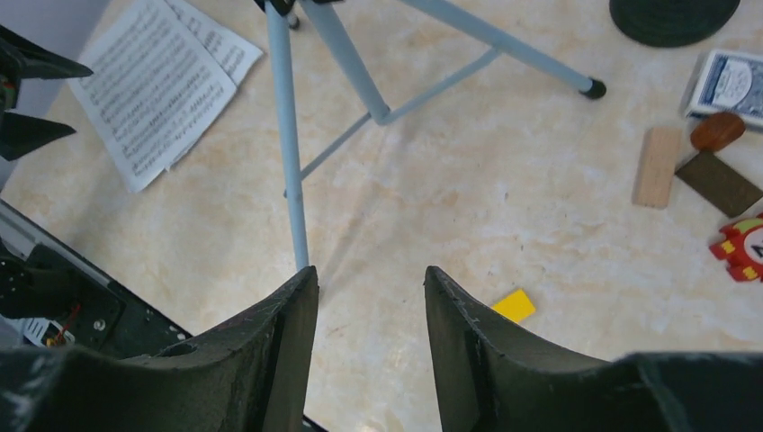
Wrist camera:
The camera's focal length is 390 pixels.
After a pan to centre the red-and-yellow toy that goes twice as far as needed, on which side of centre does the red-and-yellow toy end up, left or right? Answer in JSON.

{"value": "left"}

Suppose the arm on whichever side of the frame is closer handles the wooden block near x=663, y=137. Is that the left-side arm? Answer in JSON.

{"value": "no"}

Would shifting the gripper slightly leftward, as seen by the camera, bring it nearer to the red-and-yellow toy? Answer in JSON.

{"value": "no"}

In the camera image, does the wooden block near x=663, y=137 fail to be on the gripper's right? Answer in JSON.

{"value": "no"}

